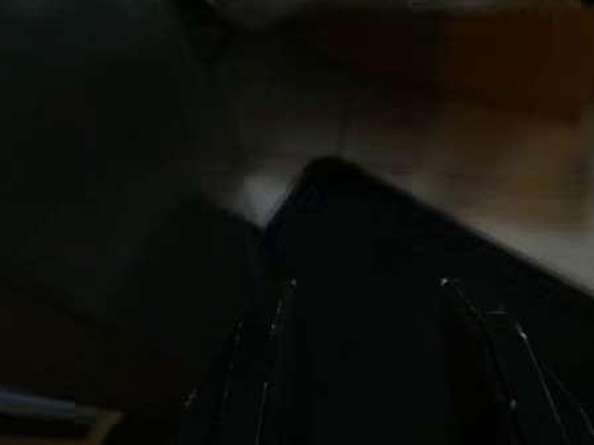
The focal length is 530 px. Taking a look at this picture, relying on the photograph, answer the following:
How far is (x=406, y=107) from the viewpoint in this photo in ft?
2.915

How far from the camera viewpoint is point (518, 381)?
73mm

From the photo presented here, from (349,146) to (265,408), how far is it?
2.704ft

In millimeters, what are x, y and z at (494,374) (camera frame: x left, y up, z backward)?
(-29, -23, -75)

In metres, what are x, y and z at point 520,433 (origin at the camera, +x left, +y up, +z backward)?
(-0.030, -0.028, -0.067)

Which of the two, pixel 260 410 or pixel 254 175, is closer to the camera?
pixel 260 410

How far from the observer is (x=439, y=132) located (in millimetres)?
863

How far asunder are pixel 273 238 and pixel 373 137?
0.787 ft

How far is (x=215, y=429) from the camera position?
69 millimetres

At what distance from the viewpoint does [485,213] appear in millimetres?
802

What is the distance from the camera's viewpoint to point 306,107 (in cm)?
91.7

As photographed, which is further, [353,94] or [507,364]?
[353,94]

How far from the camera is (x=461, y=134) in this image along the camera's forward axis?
2.809 feet

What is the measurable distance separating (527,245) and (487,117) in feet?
0.757

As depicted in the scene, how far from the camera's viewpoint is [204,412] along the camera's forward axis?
0.070 m

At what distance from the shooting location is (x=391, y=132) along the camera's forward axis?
87.5cm

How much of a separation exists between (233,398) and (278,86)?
910 millimetres

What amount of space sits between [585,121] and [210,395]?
925mm

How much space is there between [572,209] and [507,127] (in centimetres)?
17.4

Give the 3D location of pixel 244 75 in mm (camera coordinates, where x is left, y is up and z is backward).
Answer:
(94, 267, -966)
